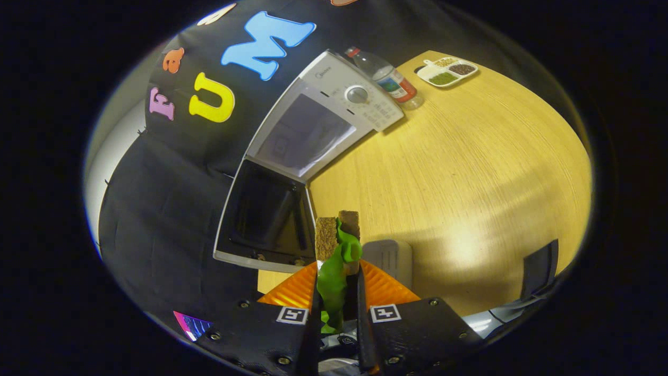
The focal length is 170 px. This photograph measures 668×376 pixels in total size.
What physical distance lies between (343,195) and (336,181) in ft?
0.184

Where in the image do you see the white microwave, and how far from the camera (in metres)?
[334,113], 0.338 metres

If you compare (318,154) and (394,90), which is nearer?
(394,90)

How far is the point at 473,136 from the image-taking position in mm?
201

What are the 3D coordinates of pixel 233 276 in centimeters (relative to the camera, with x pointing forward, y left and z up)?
(80.3, 62.3, -61.5)

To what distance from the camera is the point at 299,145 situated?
433 mm

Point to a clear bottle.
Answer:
(393,81)

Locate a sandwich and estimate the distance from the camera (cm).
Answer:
[337, 238], 11.5 cm

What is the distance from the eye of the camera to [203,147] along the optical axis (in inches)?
33.46

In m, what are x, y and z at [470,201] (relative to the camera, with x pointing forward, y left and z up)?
(0.187, -0.190, -0.019)

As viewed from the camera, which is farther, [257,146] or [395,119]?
[257,146]

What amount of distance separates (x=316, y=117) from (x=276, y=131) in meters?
0.104

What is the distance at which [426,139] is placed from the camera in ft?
0.907

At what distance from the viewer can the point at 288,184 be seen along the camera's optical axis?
461mm

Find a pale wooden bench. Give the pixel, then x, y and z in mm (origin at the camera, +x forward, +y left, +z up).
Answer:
[472, 171], at (194, -202, 30)

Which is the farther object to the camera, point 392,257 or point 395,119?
point 395,119

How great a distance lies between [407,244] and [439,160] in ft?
0.535

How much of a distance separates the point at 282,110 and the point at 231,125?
23.75 inches

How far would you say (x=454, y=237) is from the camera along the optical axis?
0.627 ft

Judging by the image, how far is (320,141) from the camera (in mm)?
427

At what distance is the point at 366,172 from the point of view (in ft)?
1.231
